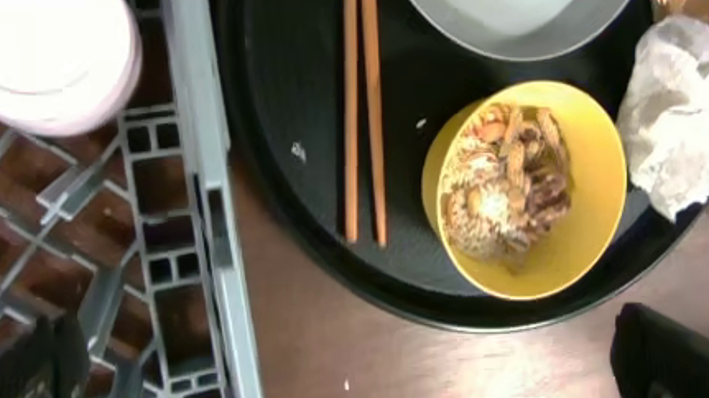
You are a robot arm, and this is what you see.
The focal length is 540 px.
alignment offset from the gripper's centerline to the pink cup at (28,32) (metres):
left 0.098, up 0.033
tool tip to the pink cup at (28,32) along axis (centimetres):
8.9
